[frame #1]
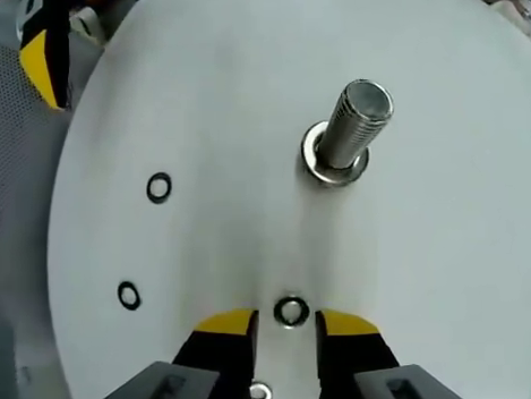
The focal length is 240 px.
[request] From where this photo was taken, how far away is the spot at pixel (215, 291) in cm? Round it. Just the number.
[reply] 13
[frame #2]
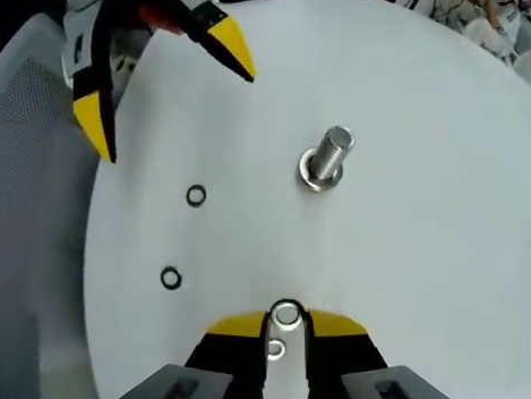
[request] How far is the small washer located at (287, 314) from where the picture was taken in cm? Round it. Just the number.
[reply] 12
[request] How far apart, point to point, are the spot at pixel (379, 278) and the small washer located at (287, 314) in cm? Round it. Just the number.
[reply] 11
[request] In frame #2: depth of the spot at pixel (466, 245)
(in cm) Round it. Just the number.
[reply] 19
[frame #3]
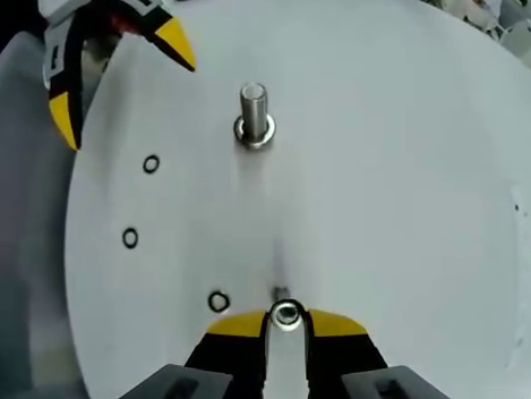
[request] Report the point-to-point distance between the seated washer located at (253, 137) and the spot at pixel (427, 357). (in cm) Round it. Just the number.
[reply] 28
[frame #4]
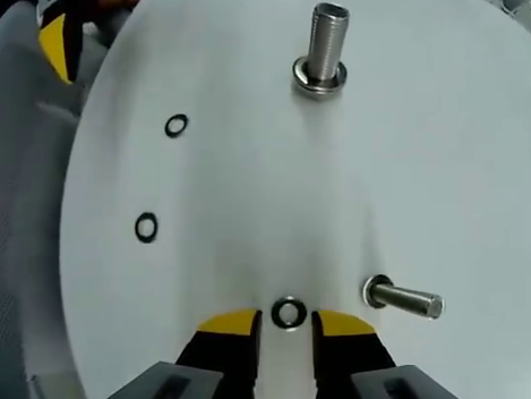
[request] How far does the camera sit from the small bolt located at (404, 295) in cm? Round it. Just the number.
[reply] 9
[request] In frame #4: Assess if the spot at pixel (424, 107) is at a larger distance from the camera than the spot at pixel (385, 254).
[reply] Yes.
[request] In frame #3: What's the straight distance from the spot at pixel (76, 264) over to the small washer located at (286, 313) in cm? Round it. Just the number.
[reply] 22
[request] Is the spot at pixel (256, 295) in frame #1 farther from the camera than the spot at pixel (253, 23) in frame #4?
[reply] No.
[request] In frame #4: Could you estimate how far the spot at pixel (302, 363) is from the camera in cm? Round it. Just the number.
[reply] 11
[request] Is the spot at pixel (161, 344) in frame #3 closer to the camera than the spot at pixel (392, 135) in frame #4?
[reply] No.
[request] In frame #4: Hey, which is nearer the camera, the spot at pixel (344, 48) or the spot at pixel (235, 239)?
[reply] spot at pixel (235, 239)
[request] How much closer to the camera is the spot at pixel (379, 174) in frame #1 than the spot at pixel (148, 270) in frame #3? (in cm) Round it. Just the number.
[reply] 6
